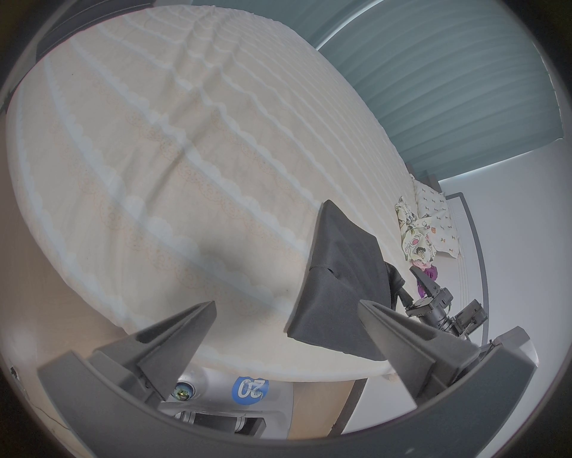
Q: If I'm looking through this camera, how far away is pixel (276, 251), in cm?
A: 17.5 cm
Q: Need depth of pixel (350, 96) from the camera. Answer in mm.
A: 619 mm
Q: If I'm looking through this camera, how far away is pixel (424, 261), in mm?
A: 486 mm
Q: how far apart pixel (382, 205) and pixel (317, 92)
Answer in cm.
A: 39.6 cm
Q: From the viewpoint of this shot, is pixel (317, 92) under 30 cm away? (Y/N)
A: N
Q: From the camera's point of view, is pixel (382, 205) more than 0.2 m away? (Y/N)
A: Y
